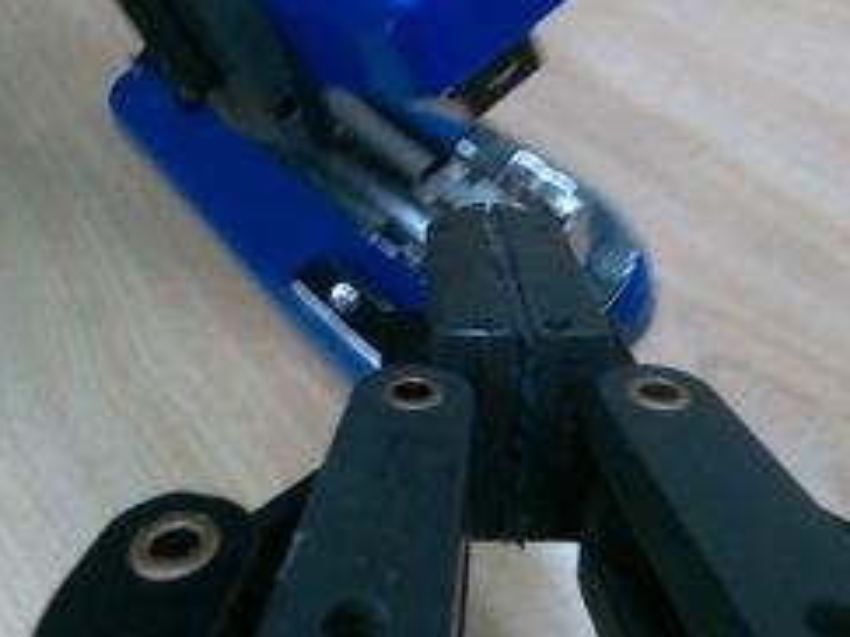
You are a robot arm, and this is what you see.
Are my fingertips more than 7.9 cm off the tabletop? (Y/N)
N
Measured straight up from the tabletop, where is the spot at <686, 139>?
Measured up from the tabletop, the spot at <686, 139> is at 0.0 cm.
